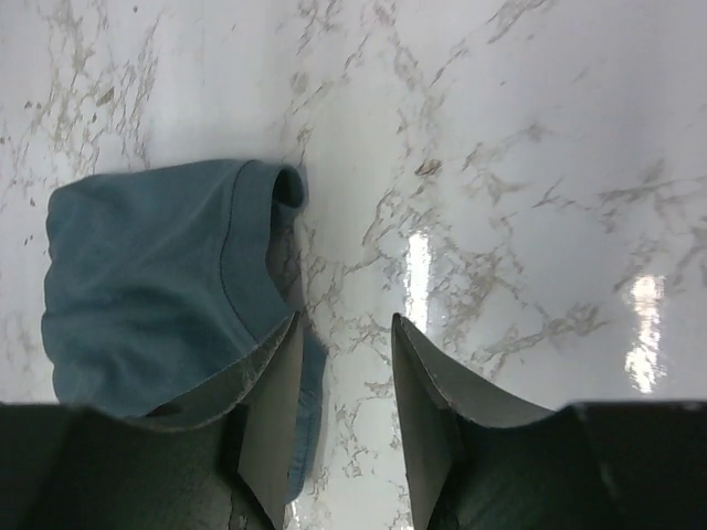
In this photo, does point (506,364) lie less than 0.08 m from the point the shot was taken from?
No
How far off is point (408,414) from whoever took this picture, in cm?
10.6
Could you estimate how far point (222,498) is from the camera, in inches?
2.4
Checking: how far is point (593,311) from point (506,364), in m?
0.044
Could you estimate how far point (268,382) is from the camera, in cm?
9.0
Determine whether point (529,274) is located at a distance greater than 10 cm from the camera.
Yes
